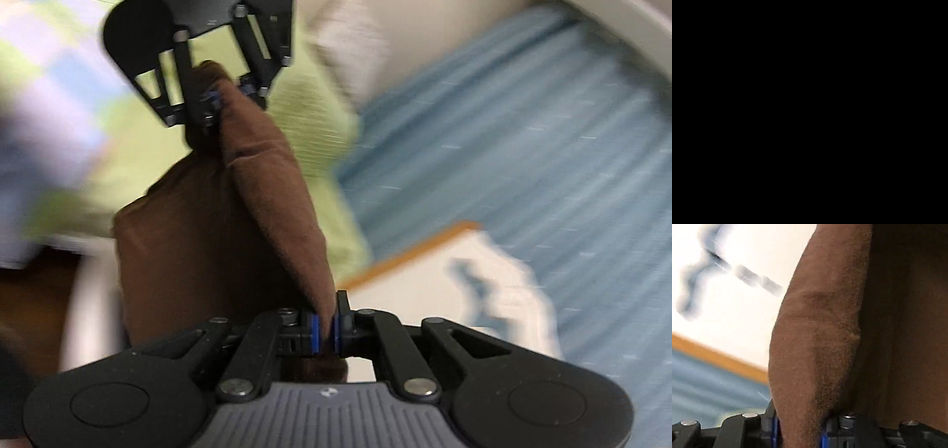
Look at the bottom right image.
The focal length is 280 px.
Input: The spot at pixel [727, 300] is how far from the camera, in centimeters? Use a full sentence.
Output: Measured from the camera, the spot at pixel [727, 300] is 54.0 centimeters away.
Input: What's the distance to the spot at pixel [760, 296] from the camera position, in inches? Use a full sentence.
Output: The depth of the spot at pixel [760, 296] is 22.0 inches.
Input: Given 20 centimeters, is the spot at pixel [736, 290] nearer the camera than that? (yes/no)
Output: no
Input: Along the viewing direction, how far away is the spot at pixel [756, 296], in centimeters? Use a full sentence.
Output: Seen from the camera, the spot at pixel [756, 296] lies at a depth of 55.6 centimeters.
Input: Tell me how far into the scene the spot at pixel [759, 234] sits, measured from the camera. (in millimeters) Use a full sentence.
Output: The distance from the camera to the spot at pixel [759, 234] is 541 millimeters.
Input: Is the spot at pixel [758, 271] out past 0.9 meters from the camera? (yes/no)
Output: no
